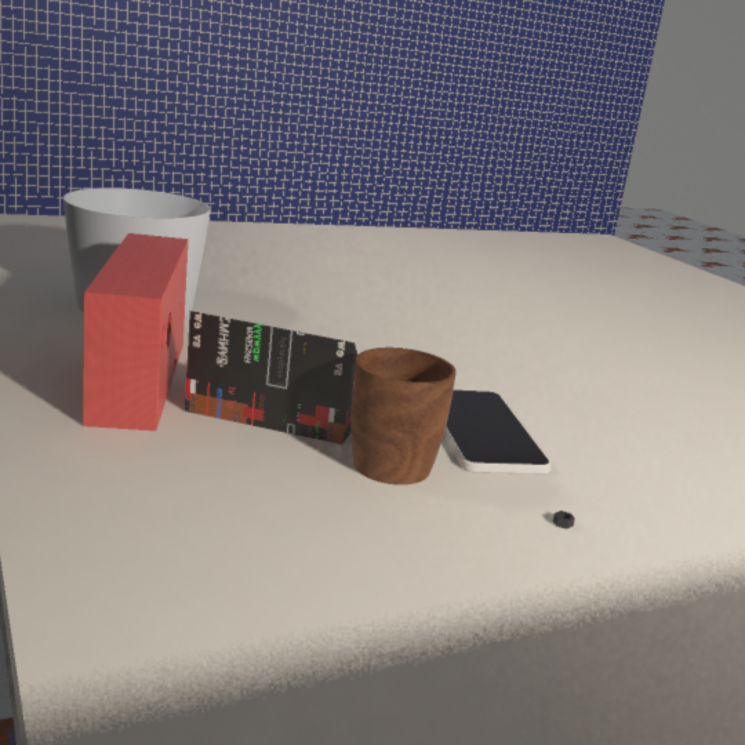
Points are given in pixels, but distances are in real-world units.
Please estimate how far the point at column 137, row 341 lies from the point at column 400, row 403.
20.0 cm
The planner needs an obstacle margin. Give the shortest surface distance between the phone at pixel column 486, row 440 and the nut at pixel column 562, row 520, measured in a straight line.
6.6 cm
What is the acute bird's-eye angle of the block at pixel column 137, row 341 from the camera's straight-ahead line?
8 degrees
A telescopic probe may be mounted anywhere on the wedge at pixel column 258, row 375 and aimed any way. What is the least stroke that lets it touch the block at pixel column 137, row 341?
1.7 cm
